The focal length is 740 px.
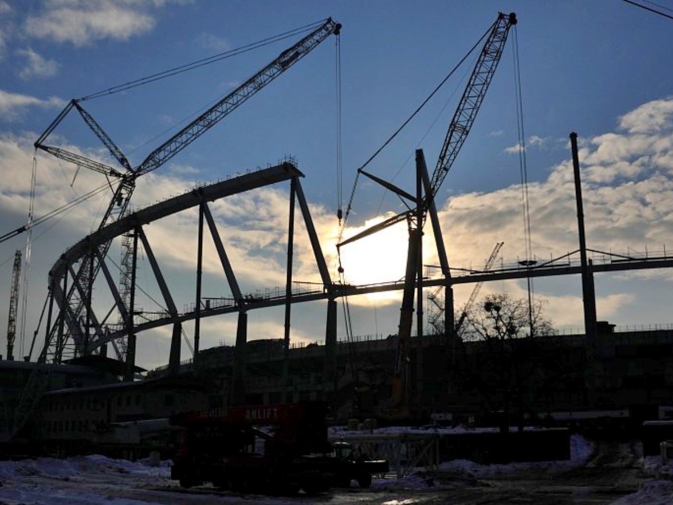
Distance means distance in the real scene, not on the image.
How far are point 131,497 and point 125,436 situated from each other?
34.5m

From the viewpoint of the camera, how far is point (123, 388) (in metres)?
75.7

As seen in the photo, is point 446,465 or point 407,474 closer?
point 407,474

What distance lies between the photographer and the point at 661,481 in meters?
22.5

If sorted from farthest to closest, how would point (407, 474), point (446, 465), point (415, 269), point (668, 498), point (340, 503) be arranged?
1. point (415, 269)
2. point (446, 465)
3. point (407, 474)
4. point (340, 503)
5. point (668, 498)

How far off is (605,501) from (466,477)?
1030 centimetres

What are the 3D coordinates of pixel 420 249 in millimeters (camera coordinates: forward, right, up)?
(78490, 8880, 347)

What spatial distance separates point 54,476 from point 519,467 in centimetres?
2502

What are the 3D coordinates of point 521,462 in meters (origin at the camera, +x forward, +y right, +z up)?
(44.57, 11.02, -12.51)

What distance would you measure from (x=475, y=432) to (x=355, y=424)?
58.7 feet

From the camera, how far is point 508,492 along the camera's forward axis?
2652cm

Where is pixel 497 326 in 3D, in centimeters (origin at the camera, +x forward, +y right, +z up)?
(5614, 1208, -559)

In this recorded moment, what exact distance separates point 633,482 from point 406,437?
1019 centimetres

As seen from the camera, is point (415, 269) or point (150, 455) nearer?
point (150, 455)

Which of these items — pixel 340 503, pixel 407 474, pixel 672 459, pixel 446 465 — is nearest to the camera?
pixel 340 503

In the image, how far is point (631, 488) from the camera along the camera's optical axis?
2648 cm

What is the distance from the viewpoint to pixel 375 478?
3369 centimetres

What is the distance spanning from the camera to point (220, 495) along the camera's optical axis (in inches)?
1014

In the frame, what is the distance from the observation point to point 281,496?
25.3 meters

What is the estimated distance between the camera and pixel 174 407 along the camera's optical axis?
2849 inches

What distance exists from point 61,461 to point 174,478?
10.6m

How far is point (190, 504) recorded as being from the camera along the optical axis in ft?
73.6
